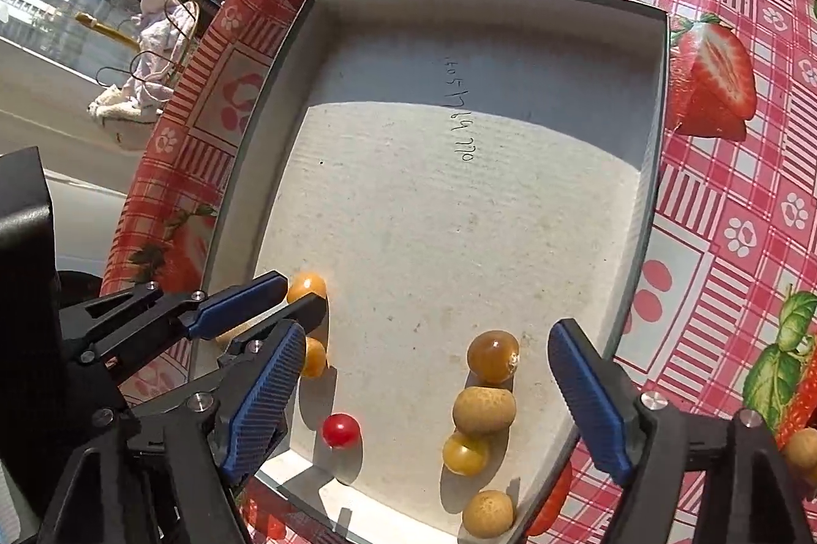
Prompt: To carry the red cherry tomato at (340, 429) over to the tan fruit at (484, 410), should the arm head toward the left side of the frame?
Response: No

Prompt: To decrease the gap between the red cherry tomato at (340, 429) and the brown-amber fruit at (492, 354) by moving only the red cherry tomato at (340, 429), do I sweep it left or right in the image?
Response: Right

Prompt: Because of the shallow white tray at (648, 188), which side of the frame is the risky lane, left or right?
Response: Right

